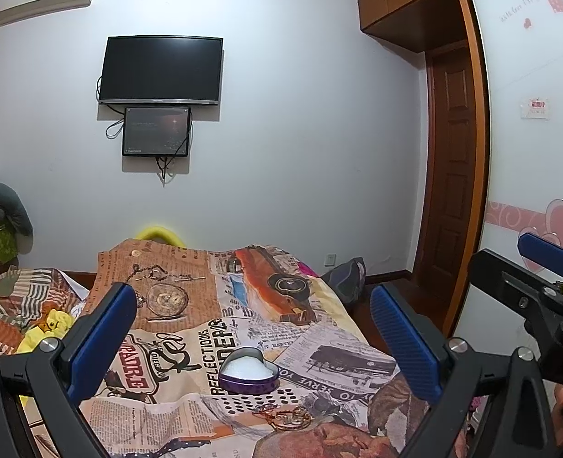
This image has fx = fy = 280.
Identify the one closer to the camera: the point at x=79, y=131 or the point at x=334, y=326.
point at x=334, y=326

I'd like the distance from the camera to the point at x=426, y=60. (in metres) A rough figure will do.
1.9

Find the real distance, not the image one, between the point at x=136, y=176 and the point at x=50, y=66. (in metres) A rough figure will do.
1.0

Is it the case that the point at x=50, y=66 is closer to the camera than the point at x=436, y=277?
yes

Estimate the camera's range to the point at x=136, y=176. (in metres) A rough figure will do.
1.5

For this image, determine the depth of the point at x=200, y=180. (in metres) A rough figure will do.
1.6

